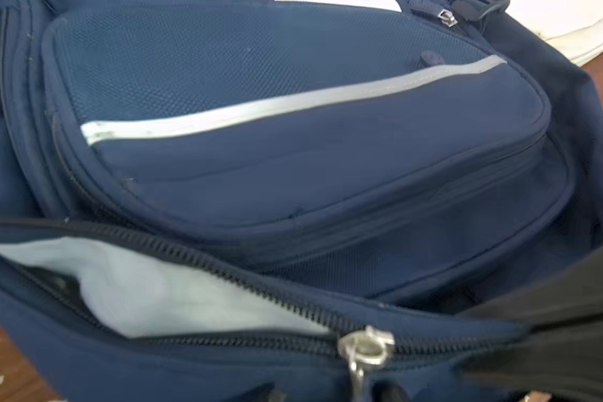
### State the distance between the gripper fingertips and the silver zipper slider at (366, 344). No need to be exact.
2 cm in a straight line.

